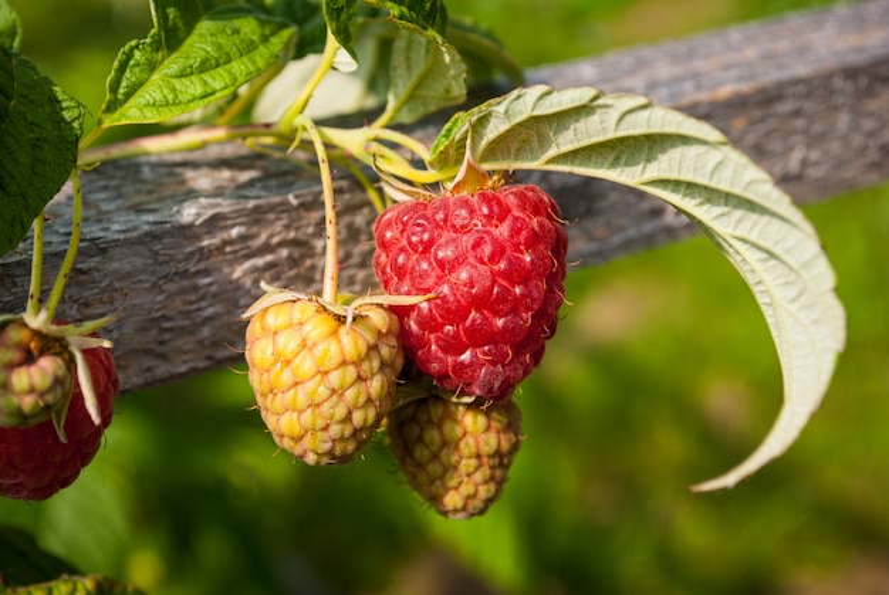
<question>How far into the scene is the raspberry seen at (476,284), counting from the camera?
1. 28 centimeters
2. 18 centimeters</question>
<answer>2.</answer>
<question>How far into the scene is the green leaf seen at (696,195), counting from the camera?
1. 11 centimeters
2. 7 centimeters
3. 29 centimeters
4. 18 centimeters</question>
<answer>4.</answer>
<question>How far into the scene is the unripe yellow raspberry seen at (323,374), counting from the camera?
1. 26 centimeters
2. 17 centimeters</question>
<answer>2.</answer>
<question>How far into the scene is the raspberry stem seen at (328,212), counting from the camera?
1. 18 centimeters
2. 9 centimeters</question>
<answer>1.</answer>
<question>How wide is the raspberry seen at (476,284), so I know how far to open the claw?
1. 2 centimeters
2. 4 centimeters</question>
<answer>1.</answer>
